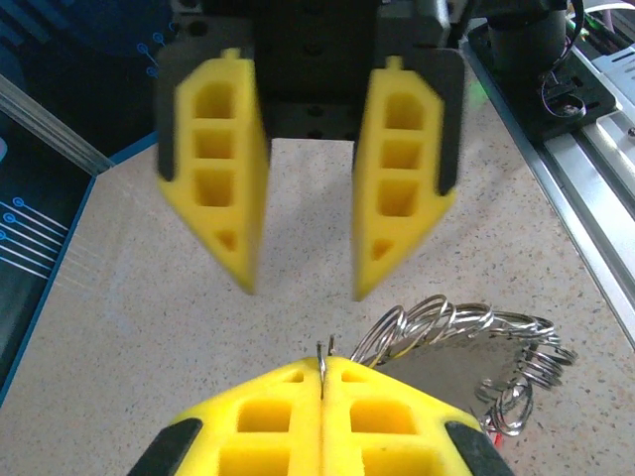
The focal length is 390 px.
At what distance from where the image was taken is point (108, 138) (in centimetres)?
80.8

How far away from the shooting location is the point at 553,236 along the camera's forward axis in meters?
0.29

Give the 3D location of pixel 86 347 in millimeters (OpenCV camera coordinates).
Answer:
(-302, 144, 500)

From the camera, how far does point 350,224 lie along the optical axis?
39.7 centimetres

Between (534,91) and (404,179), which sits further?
(534,91)

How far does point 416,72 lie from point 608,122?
0.31m

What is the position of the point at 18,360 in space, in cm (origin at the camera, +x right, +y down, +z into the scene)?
(-45.9, 18.9, 58.6)

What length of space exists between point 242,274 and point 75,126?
85.9 centimetres

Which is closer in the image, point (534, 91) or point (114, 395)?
point (534, 91)

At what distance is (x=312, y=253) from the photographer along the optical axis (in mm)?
401

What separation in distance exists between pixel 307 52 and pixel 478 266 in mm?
240

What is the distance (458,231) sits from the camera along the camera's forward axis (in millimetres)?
334

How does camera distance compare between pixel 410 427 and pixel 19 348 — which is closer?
pixel 410 427

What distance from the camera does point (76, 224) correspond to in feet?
2.41

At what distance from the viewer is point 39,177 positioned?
2.388ft

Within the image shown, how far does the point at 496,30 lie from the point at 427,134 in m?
0.32

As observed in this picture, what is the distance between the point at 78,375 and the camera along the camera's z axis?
0.48 metres

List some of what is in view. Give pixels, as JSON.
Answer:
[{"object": "keyring", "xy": [451, 332]}]
